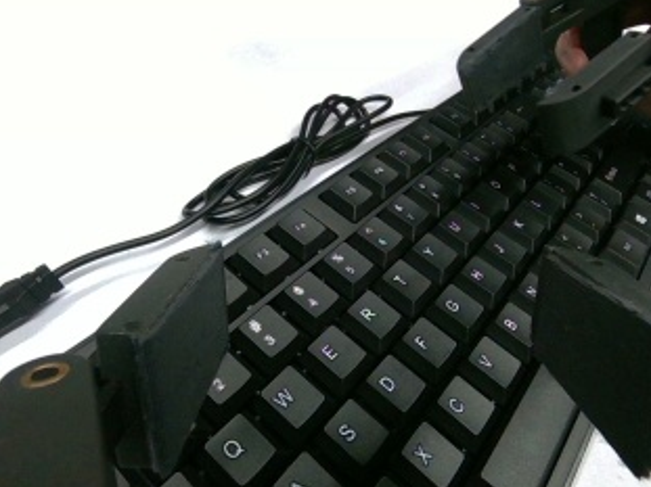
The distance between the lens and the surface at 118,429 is 6.6 centimetres.
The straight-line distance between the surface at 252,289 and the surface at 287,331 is 2.1 centimetres.
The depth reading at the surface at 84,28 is 28.6 centimetres.
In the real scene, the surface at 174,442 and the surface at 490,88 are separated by 19.1 centimetres, point to point.
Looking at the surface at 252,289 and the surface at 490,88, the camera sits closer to the surface at 252,289.
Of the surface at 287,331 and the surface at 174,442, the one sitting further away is the surface at 287,331.
